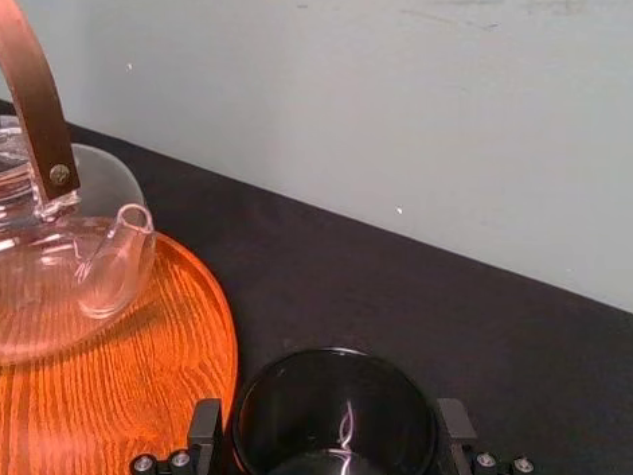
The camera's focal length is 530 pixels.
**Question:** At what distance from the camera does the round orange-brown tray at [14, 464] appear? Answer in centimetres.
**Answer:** about 21.9 centimetres

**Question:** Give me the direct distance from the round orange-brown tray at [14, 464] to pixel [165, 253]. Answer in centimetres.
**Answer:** about 16.1 centimetres

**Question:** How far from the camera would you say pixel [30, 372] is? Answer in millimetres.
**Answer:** about 266 millimetres

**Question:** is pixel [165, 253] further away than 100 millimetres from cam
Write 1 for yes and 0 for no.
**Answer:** 1

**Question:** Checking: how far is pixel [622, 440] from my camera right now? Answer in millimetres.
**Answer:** about 232 millimetres

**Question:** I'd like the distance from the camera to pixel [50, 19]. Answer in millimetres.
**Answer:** about 552 millimetres

